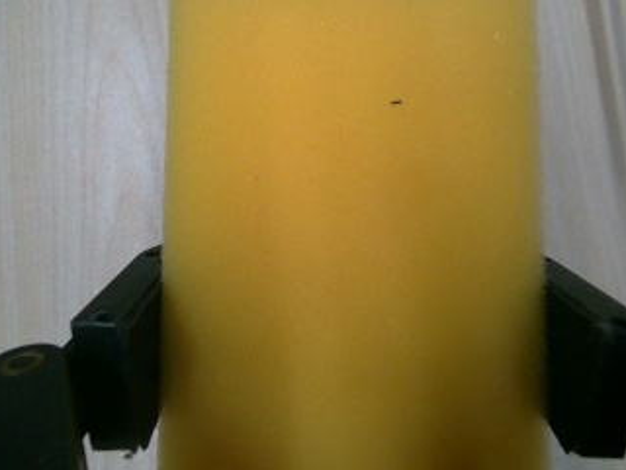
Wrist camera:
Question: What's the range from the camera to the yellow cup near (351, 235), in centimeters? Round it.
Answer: Its depth is about 7 centimeters.

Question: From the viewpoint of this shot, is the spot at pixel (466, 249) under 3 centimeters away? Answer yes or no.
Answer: no

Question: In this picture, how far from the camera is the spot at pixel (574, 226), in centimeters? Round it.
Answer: About 13 centimeters.

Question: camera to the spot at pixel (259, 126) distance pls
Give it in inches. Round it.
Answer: Around 3 inches.

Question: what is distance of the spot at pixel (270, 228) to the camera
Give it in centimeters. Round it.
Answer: Close to 7 centimeters.

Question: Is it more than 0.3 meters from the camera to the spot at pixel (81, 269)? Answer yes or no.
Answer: no

